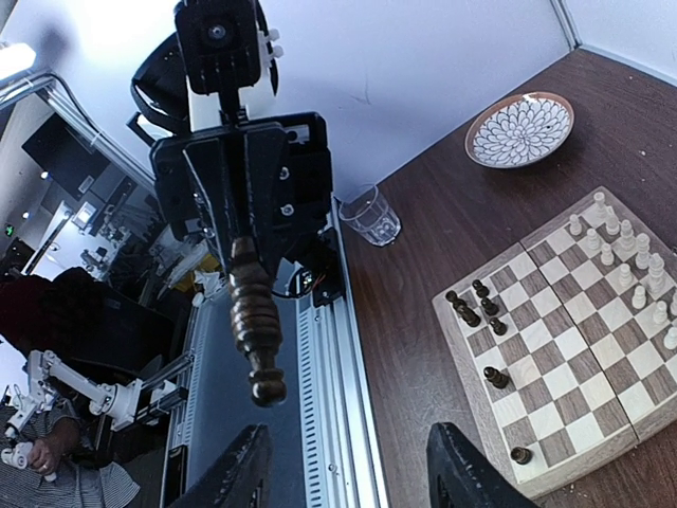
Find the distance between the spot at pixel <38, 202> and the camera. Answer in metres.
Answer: 3.18m
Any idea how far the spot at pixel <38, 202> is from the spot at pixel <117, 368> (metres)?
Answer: 3.37m
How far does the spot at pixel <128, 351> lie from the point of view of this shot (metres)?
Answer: 1.45m
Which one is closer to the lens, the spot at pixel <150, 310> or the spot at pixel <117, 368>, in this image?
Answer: the spot at pixel <117, 368>
